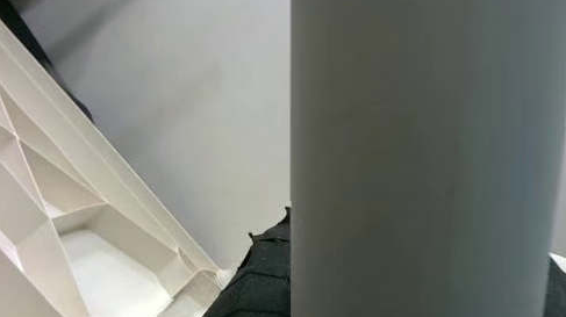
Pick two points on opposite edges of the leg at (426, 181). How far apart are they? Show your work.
Physical span: about 3.7 cm
Endpoints: (290, 181), (558, 182)
Span in the image = sqrt((558 - 290)^2 + (182 - 181)^2) = 268 px
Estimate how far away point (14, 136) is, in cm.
39.1
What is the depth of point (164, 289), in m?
0.459
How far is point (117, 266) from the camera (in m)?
0.425
